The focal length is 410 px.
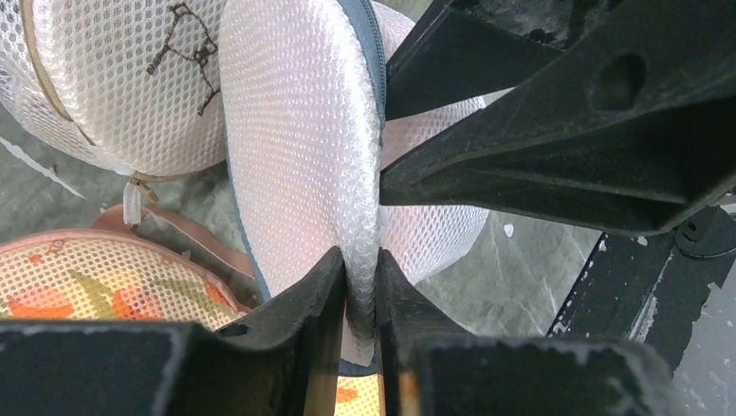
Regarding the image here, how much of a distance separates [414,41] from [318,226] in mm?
70

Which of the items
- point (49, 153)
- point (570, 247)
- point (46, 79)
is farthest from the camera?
point (570, 247)

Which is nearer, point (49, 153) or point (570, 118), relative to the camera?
point (570, 118)

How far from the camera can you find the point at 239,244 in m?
0.289

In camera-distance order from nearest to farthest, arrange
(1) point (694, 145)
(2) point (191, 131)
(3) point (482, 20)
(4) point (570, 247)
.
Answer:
1. (1) point (694, 145)
2. (3) point (482, 20)
3. (2) point (191, 131)
4. (4) point (570, 247)

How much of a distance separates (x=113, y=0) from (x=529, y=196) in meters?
0.187

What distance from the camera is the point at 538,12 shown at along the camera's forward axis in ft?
0.348

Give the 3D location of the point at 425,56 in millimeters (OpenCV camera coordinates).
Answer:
(17, -44, 119)

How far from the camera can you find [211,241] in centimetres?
28.2

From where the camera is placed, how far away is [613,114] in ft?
0.203

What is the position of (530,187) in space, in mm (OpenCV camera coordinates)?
(45, -6, 112)

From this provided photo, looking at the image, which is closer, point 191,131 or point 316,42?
point 316,42

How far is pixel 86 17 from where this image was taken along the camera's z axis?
0.557 feet

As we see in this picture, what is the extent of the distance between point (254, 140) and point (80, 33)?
3.16 inches

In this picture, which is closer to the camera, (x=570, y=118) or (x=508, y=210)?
(x=570, y=118)

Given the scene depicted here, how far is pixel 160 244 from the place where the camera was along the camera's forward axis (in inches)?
10.73

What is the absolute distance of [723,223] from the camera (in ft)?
1.192

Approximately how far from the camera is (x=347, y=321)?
133mm

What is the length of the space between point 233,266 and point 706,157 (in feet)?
0.864

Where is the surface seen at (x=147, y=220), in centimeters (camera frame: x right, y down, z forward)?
(-14.3, 0.8, 26.7)

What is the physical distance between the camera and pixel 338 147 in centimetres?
12.2

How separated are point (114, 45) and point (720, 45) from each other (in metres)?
0.213
